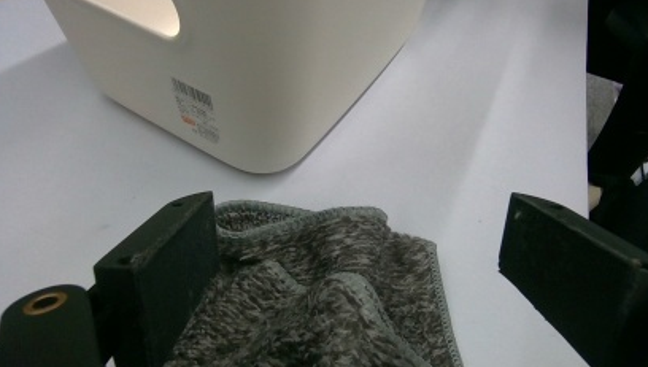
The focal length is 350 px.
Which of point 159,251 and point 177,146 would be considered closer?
point 159,251

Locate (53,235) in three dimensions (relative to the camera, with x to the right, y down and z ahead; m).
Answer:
(-0.144, 0.028, 0.183)

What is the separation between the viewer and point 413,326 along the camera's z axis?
16.4cm

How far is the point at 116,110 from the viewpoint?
244 millimetres

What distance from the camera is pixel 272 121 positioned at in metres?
0.171

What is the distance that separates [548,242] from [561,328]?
20mm

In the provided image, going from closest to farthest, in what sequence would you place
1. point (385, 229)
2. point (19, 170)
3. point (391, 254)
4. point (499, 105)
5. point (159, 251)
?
point (159, 251) → point (385, 229) → point (391, 254) → point (19, 170) → point (499, 105)

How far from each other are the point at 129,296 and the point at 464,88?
0.995ft

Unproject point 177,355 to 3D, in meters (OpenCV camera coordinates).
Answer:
(-0.056, 0.066, 0.132)

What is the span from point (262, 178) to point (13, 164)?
0.149 meters

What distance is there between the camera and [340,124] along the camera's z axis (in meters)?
0.256

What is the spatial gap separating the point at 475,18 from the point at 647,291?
394 mm

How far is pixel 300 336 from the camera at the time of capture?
115 mm

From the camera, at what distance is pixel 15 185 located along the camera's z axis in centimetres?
20.0

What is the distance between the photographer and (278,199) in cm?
21.1

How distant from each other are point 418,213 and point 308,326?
120mm

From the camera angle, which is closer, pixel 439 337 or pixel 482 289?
pixel 439 337

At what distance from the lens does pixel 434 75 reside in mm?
306

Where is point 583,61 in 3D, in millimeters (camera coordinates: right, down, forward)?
(264, -124, 345)

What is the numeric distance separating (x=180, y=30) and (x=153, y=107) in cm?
7.7

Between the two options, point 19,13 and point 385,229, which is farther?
point 19,13

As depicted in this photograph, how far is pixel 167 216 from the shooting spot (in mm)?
78

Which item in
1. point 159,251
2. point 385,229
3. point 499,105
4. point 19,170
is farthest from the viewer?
point 499,105
